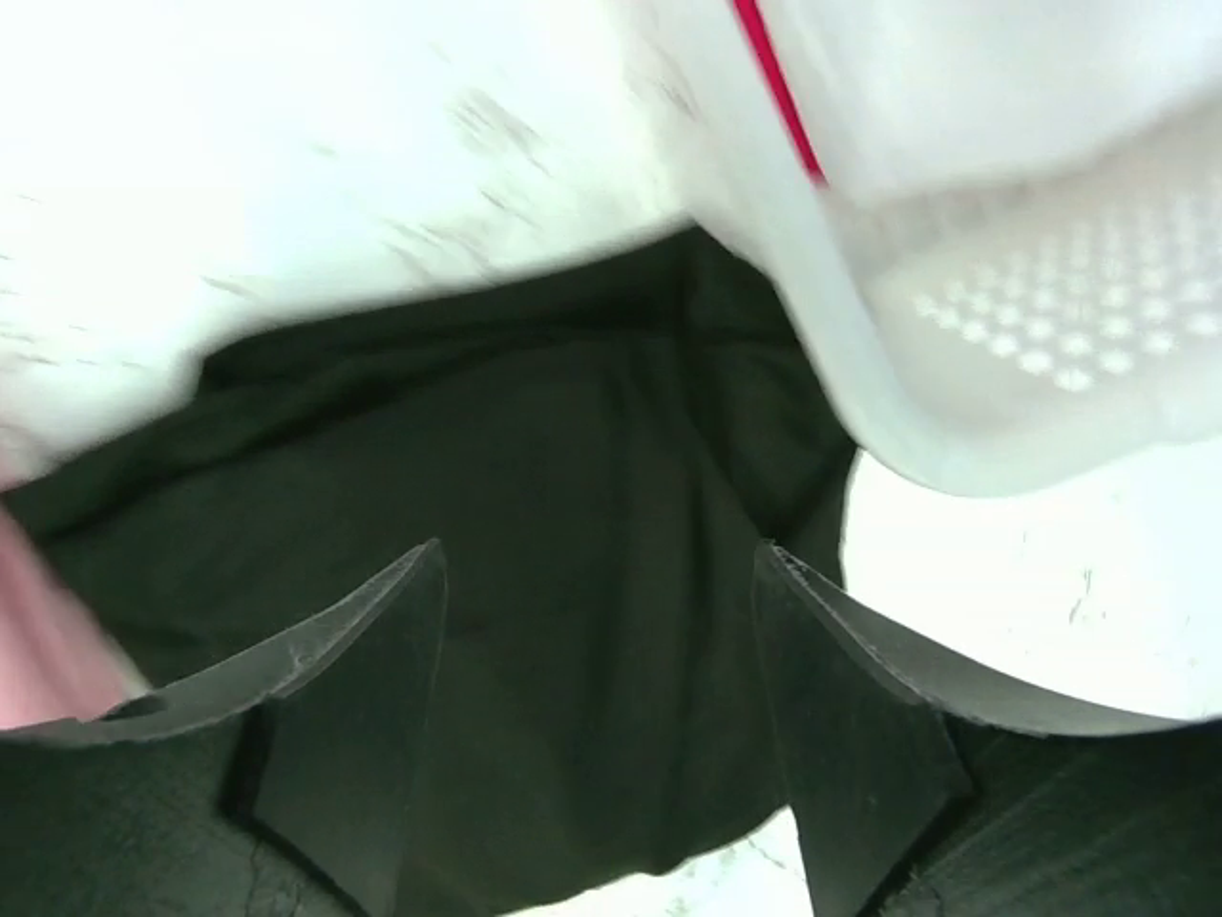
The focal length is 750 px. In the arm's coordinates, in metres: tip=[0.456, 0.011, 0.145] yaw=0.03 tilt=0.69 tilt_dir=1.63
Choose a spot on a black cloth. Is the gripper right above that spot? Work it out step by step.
Black cloth: pixel (600, 430)
Going straight down, the gripper lands at: (608, 478)
Gap right in the picture: about -0.003 m
Gap up in the picture: about 0.015 m
Picture right, in the arm's axes = (cos(yaw), sin(yaw)) = (cos(0.03), sin(0.03)) = (1.000, 0.030)
Picture up, in the arm's axes = (-sin(yaw), cos(yaw)) = (-0.030, 1.000)
Move = gap right * picture right + gap up * picture up = -0.003 * (1.000, 0.030) + 0.015 * (-0.030, 1.000) = (-0.003, 0.015) m
Goal = tip + move = (0.456, 0.011) + (-0.003, 0.015) = (0.453, 0.026) m
Length of the move = sqrt((-0.003)^2 + 0.015^2) = 0.015 m
Lined up (within 0.02 m)? 0.015 < 0.02, so yes
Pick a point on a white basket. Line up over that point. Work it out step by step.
White basket: pixel (1016, 335)
Going straight down, the gripper lands at: (608, 478)
Gap right in the picture: about 0.105 m
Gap up in the picture: about 0.044 m
Picture right, in the arm's axes = (cos(yaw), sin(yaw)) = (cos(0.03), sin(0.03)) = (1.000, 0.030)
Picture up, in the arm's axes = (-sin(yaw), cos(yaw)) = (-0.030, 1.000)
Move = gap right * picture right + gap up * picture up = 0.105 * (1.000, 0.030) + 0.044 * (-0.030, 1.000) = (0.104, 0.047) m
Goal = tip + move = (0.456, 0.011) + (0.104, 0.047) = (0.560, 0.058) m
Length of the move = sqrt(0.104^2 + 0.047^2) = 0.114 m
Lined up already (within 0.02 m)? 0.114 >= 0.02, so no
